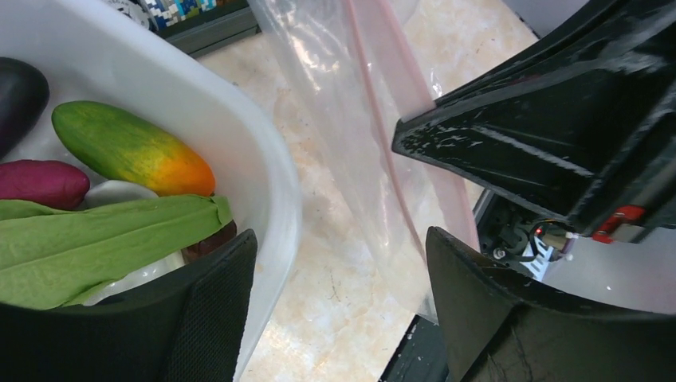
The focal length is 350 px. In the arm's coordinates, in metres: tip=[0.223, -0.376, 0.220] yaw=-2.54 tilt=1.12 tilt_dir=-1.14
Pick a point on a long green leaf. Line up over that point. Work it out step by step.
Long green leaf: pixel (68, 251)
Where the gripper would land: (274, 253)
Gap right in the picture ≈ -0.139 m
Gap up in the picture ≈ -0.005 m
Picture right, in the arm's axes = (cos(yaw), sin(yaw)) = (cos(-2.54), sin(-2.54)) = (-0.824, -0.566)
Picture up, in the arm's axes = (-sin(yaw), cos(yaw)) = (0.566, -0.824)
Move = gap right × picture right + gap up × picture up = -0.139 × (-0.824, -0.566) + (-0.005) × (0.566, -0.824) = (0.112, 0.083) m
New position = tip + move = (0.223, -0.376) + (0.112, 0.083) = (0.335, -0.293) m
Length of the move = √(0.112² + 0.083²) = 0.139 m
Already lined up (within 0.02 m)? 0.139 ≥ 0.02, so no
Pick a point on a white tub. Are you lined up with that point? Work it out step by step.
White tub: pixel (106, 63)
Where the gripper would land: (274, 253)
Gap right in the picture ≈ -0.129 m
Gap up in the picture ≈ 0.114 m
Picture right, in the arm's axes = (cos(yaw), sin(yaw)) = (cos(-2.54), sin(-2.54)) = (-0.824, -0.566)
Picture up, in the arm's axes = (-sin(yaw), cos(yaw)) = (0.566, -0.824)
Move = gap right × picture right + gap up × picture up = -0.129 × (-0.824, -0.566) + 0.114 × (0.566, -0.824) = (0.171, -0.021) m
New position = tip + move = (0.223, -0.376) + (0.171, -0.021) = (0.394, -0.397) m
Length of the move = √(0.171² + (-0.021)²) = 0.172 m
Lined up (within 0.02 m)? 0.172 ≥ 0.02, so no
